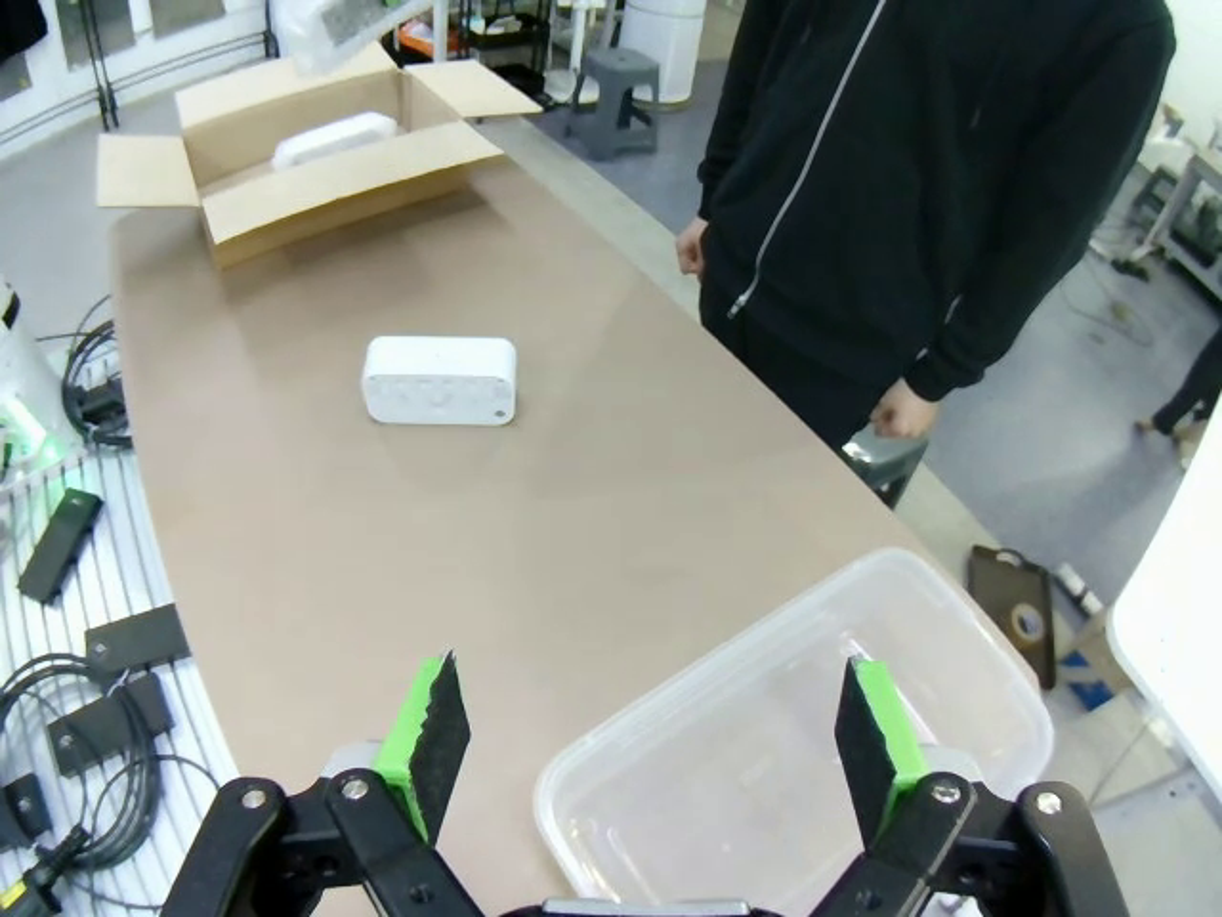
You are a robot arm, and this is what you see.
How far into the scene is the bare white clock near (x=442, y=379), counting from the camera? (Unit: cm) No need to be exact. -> That's 58 cm.
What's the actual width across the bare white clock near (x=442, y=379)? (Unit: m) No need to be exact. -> 0.08 m wide.
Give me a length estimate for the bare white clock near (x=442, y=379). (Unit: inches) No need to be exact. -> Around 5 in long.
